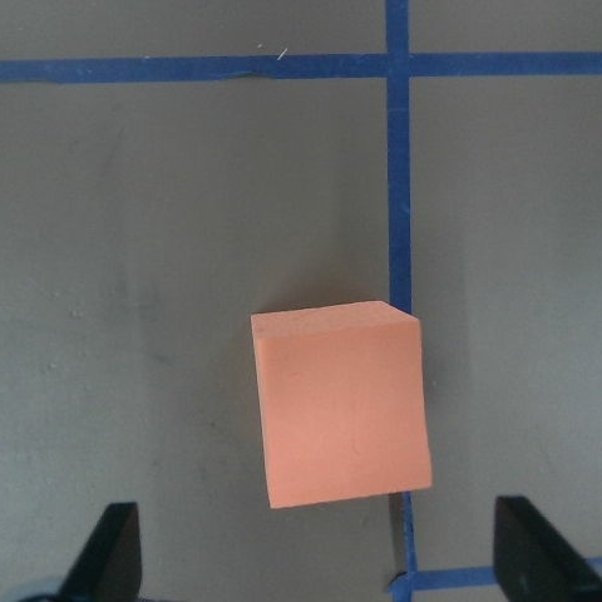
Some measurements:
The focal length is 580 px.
### What distance is the orange cube from the robot's fingertips (mm)?
55 mm

